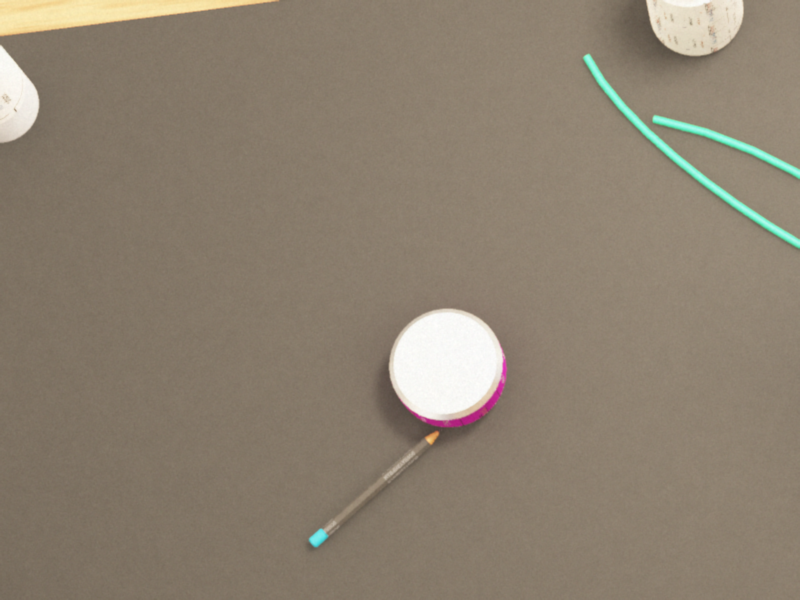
Need depth of the pencil at <373, 489> from the camera. (in cm)
Answer:
226
Depth to the surface at <459, 589>, please. (in cm)
Answer:
224
So how far is the can at <448, 368> from the pencil at <373, 489> in cm?
Answer:
11
What's the distance to the can at <448, 368> from the camera position in cm?
Answer:
225
